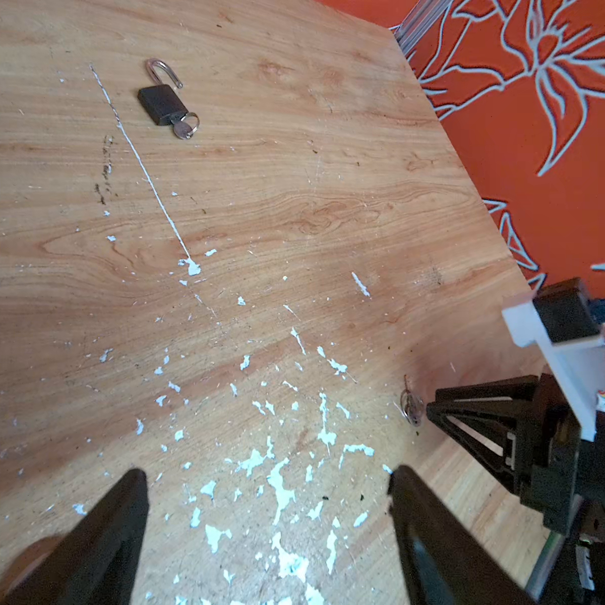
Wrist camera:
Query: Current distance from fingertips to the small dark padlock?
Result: Close to 28.8 cm.
